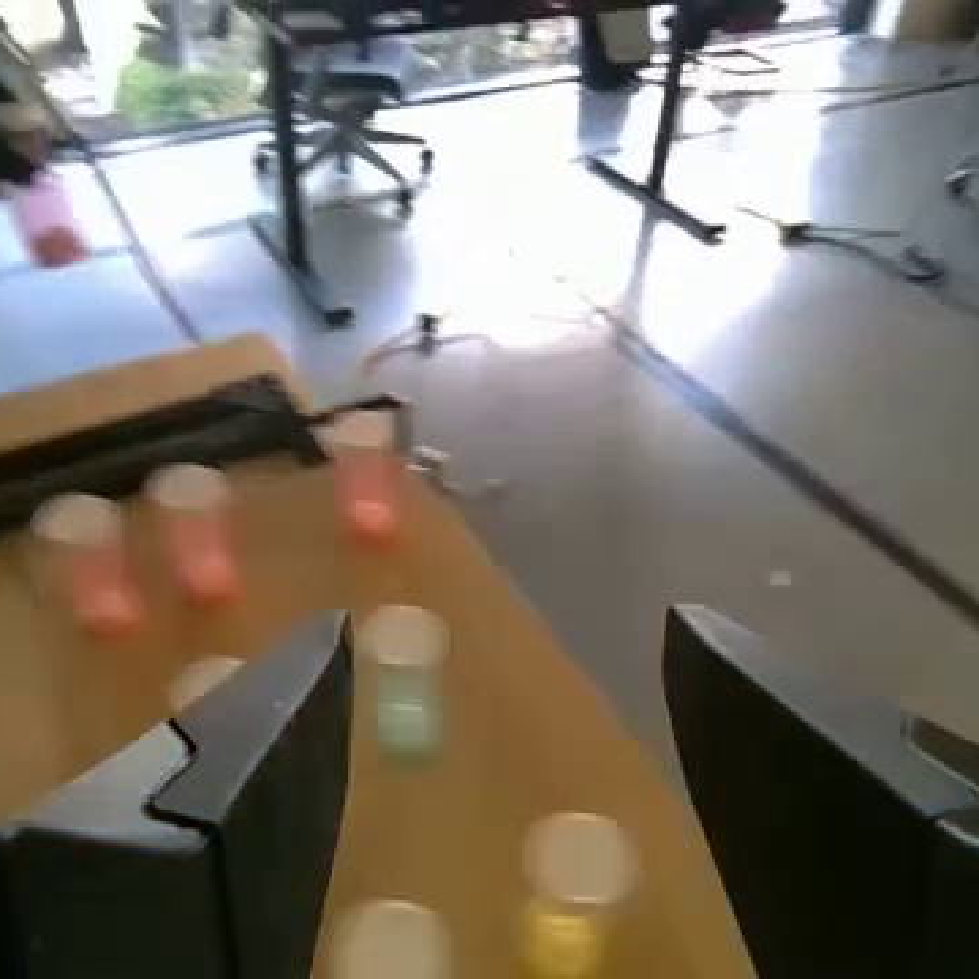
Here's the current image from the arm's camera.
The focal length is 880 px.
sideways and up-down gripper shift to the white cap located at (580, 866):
1 inch to the right, then 5 inches down
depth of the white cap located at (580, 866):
9 inches
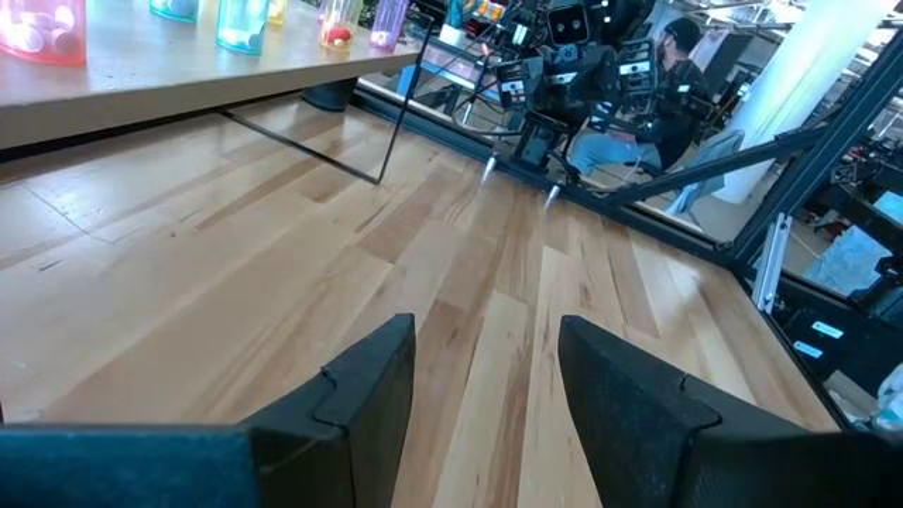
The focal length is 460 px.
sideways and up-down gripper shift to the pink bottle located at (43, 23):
5 inches to the left, then 3 inches up
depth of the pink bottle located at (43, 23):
5 inches
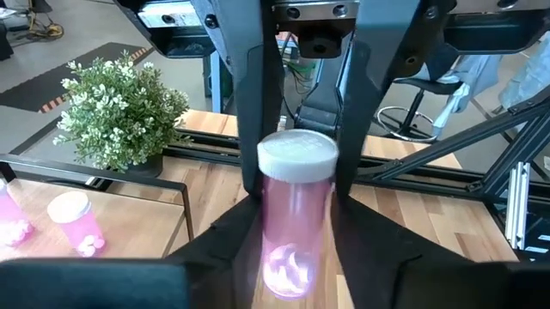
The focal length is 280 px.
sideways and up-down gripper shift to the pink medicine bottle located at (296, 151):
0 inches to the left, then 1 inch up
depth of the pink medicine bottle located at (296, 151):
4 inches
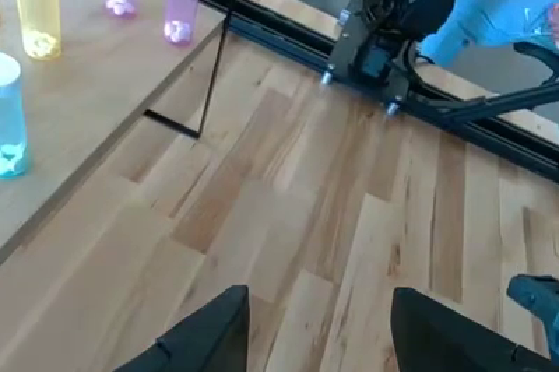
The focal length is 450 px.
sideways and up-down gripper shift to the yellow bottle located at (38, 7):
6 inches to the left, then 4 inches up
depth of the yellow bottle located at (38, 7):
11 inches
